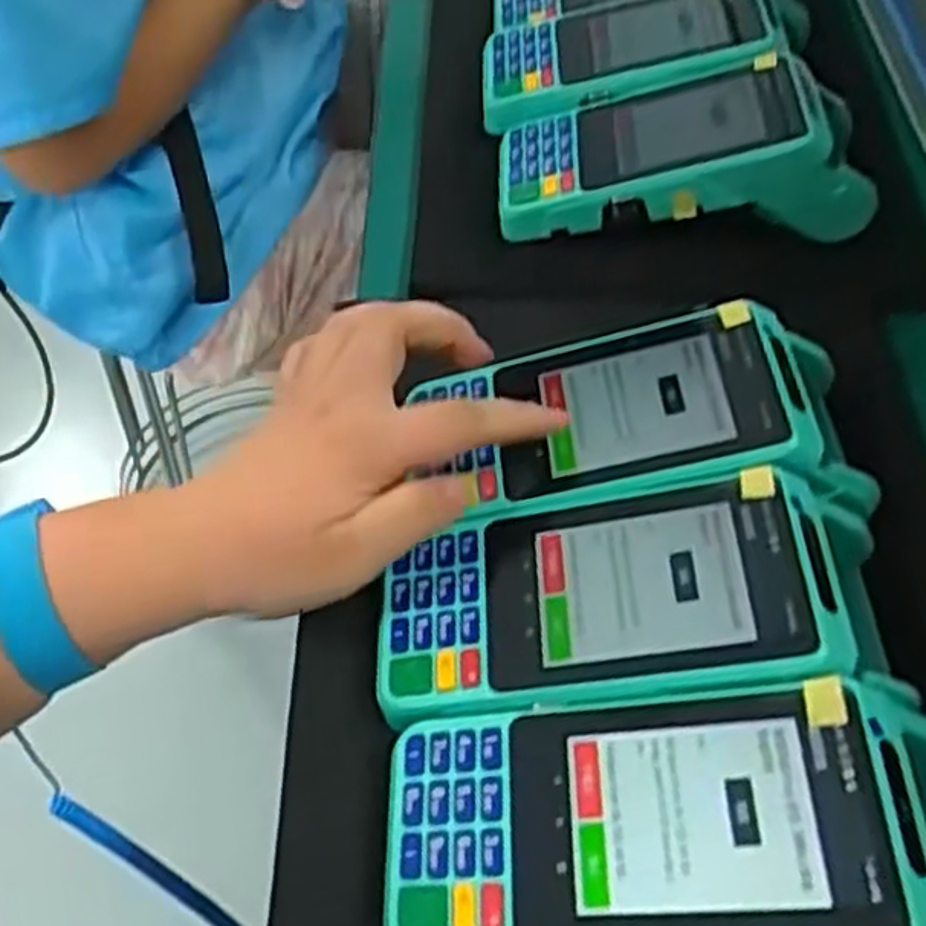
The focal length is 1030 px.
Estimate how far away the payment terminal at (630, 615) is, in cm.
35.2
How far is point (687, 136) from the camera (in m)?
0.468
